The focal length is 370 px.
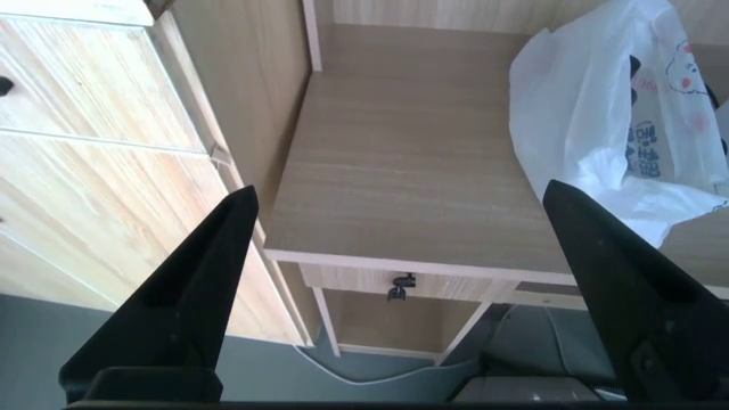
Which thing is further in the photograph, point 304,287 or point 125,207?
point 304,287

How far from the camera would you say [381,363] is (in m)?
1.000

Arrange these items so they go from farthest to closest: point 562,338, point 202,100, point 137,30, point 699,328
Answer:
point 562,338
point 202,100
point 137,30
point 699,328

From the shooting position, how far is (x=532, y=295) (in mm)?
507

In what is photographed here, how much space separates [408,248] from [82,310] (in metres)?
1.176

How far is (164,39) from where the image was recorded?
265mm

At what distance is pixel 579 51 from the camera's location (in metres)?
0.424

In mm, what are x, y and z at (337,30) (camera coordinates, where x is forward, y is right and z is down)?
(650, -48, -314)

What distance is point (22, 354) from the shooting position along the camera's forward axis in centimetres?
105.0

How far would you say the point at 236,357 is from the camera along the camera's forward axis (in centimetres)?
101.9

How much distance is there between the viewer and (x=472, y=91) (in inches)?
22.48

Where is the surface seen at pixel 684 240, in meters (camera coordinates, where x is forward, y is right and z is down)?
(0.432, 0.367, 0.034)

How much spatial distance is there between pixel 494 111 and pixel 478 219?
19.6 centimetres

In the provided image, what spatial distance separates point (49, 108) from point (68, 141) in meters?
0.046

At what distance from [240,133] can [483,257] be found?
0.955 feet

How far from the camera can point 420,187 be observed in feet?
1.527

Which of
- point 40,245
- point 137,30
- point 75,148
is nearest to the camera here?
point 137,30

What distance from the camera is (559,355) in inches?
39.65

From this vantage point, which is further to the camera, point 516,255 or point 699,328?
point 516,255

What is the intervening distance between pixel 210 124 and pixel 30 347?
1181mm

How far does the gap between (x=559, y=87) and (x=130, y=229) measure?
0.576 m

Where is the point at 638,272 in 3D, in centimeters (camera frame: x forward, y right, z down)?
(8.6, 6.3, 1.4)

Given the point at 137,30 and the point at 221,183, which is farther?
the point at 221,183
